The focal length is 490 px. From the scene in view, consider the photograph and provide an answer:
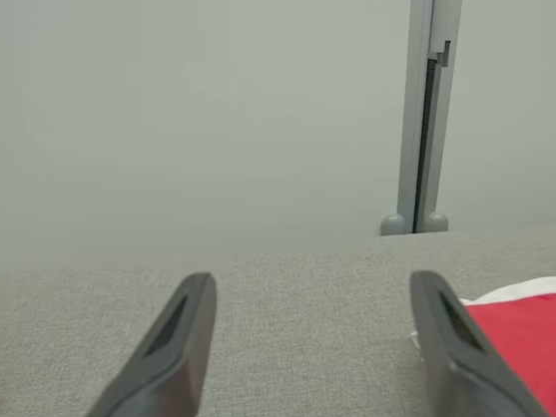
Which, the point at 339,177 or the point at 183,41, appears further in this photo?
the point at 339,177

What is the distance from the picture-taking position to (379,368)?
28.2 cm

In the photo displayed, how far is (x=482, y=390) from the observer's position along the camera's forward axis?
0.07 metres

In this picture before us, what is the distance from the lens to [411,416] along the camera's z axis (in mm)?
247

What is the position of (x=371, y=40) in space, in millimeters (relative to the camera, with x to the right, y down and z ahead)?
(132, -233, 692)

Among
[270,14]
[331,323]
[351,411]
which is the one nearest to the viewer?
[351,411]

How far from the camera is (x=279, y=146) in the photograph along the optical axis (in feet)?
2.46

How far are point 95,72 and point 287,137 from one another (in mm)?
274

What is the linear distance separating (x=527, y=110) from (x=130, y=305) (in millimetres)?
648

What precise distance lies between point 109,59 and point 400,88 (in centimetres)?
40.5

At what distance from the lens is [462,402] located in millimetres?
72

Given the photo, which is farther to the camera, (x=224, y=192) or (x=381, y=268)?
(x=224, y=192)

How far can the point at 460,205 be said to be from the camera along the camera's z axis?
797 mm

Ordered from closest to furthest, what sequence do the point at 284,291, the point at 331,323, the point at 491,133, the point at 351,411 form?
the point at 351,411 < the point at 331,323 < the point at 284,291 < the point at 491,133

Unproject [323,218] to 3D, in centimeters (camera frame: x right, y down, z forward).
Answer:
(7.6, 1.8, 80.1)

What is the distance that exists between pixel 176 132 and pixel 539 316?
59.1cm

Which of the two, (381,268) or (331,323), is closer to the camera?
(331,323)

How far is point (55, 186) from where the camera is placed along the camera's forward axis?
76.0 centimetres

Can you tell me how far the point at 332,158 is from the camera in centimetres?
75.9

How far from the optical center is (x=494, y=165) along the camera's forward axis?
2.521ft

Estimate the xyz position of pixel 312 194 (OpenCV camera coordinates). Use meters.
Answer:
(0.057, -0.022, 0.782)

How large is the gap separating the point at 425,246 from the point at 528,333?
0.690 ft

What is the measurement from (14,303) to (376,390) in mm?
301
